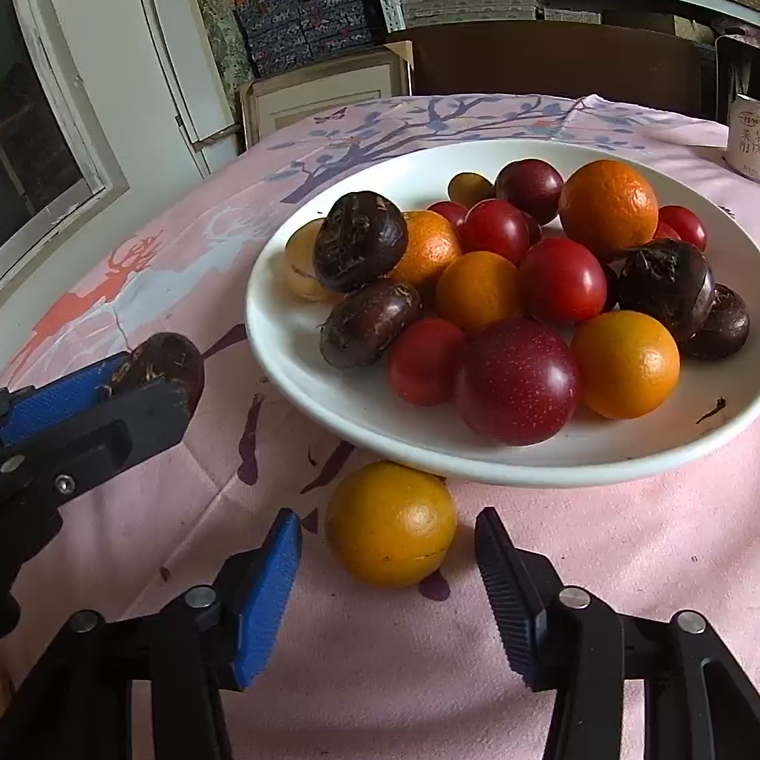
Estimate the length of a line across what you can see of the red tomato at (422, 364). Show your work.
Real span ≈ 3.1 cm
Endpoints: (414, 404), (433, 317)
Span in the image = √((433 − 414)² + (404 − 317)²) = 89 px
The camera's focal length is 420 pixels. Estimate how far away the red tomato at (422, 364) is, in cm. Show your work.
Distance from the camera = focal length × real span / span in the image = 420 × 3.1 / 89 = 14.6 cm
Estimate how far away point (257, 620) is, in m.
0.077
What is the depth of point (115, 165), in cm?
92.4
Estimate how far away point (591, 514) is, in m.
0.122
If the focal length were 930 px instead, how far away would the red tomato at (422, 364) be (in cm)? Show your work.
Distance from the camera = focal length × real span / span in the image = 930 × 3.1 / 89 = 32.4 cm
